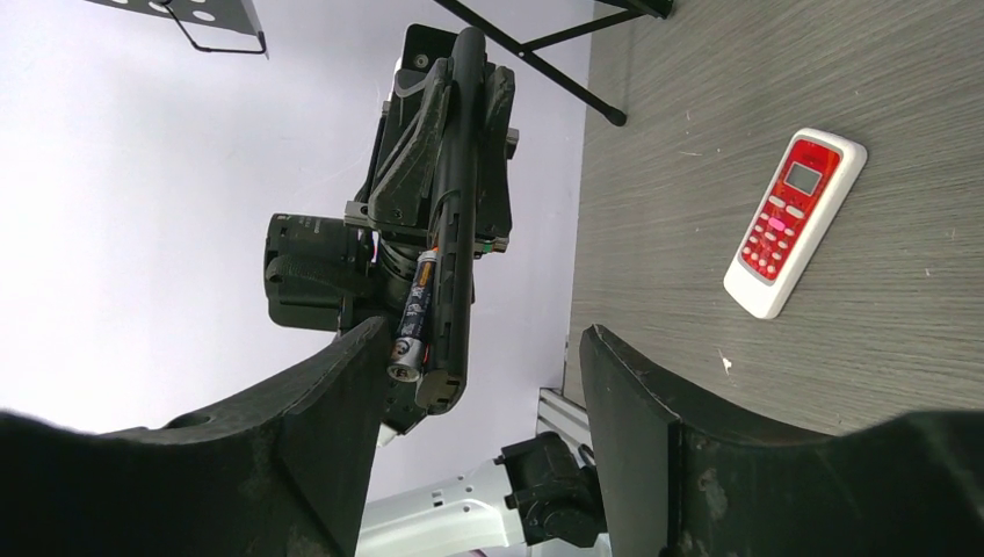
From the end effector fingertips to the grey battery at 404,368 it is 1 inch.
